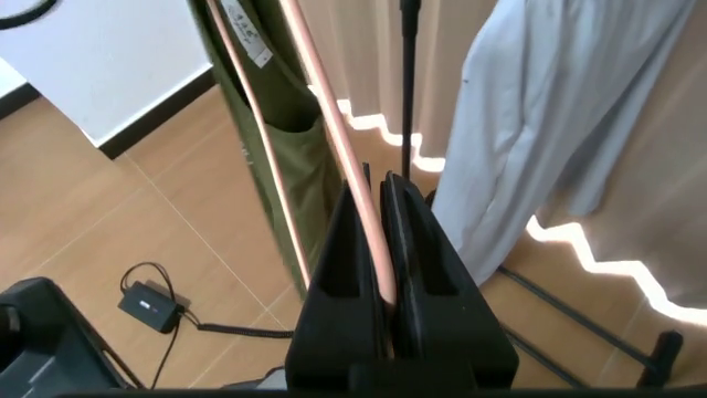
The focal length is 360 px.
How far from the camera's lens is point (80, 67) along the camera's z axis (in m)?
1.415

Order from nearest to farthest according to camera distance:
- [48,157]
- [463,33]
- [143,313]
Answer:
[463,33]
[143,313]
[48,157]

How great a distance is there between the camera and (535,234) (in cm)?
109.2

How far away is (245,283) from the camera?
1199 millimetres

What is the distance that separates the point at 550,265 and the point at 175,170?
1419mm

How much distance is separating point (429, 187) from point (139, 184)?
46.46 inches

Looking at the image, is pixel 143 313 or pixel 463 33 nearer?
pixel 463 33

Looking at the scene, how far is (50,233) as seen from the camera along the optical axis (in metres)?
1.454

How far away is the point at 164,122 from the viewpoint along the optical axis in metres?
1.664

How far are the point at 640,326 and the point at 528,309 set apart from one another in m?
0.269

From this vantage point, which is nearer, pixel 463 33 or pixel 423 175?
pixel 463 33

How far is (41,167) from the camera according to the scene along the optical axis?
64.89 inches

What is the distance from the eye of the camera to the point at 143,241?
1.354 meters

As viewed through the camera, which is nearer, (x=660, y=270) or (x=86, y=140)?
(x=660, y=270)

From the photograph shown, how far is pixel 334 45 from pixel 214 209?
73.7 cm

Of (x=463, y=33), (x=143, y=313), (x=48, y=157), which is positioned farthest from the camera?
(x=48, y=157)

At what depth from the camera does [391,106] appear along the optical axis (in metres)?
1.180

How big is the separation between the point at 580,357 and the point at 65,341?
1084 mm

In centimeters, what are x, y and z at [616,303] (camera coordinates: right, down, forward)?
(70.9, 28.4, 97.1)

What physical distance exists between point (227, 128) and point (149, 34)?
0.538 meters

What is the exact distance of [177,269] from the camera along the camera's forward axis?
4.172 feet

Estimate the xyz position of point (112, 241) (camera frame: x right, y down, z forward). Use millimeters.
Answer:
(-935, 166, 1381)

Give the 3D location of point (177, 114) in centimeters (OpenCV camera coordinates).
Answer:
(-80.8, -38.4, 164.2)
